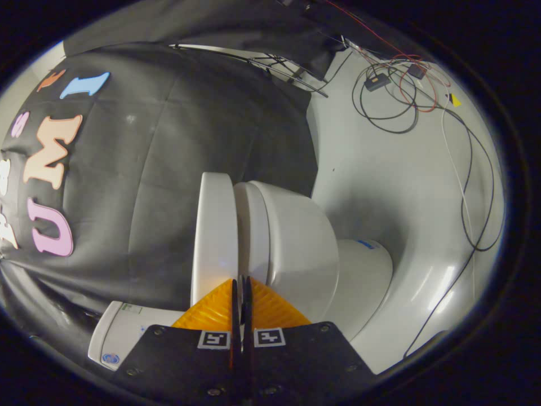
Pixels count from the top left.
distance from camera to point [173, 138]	59.9 cm
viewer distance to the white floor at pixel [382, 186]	53.5 cm
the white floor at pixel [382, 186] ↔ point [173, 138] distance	77.3 cm
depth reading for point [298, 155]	81.5 cm
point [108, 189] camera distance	53.0 cm
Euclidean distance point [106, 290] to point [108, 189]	57.3 cm
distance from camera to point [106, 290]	52.0 cm
